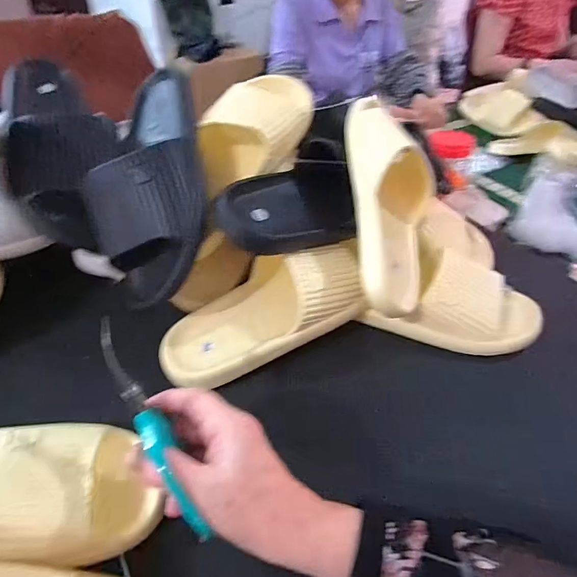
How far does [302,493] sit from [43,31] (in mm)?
1372

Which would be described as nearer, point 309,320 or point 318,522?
point 318,522

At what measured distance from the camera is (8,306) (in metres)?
0.430

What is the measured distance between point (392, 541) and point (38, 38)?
1412 mm

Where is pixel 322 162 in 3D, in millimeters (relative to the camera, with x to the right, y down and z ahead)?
(37, -139, 451)

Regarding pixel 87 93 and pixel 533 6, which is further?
pixel 533 6

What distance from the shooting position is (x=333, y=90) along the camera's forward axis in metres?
1.199

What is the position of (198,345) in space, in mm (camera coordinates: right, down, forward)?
(-90, 57, 407)

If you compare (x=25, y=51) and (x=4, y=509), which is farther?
(x=25, y=51)

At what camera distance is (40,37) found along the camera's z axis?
3.652 ft

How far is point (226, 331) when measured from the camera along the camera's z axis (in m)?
0.413

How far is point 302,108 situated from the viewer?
451mm

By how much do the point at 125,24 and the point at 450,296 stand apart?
131.4cm

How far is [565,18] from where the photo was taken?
1.838m

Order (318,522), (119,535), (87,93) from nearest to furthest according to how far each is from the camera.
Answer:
(318,522), (119,535), (87,93)

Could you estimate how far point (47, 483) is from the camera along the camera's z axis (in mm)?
280

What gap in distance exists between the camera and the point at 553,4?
175.2 cm

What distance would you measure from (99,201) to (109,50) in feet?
3.626

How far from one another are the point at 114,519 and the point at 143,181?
10.85 inches

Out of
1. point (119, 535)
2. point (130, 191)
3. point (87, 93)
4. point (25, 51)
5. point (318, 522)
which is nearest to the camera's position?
point (318, 522)

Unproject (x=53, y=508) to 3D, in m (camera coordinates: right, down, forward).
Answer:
(-0.155, 0.145, 0.269)

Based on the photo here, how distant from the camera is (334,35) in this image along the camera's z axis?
1176mm

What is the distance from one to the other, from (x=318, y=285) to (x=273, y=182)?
120 millimetres
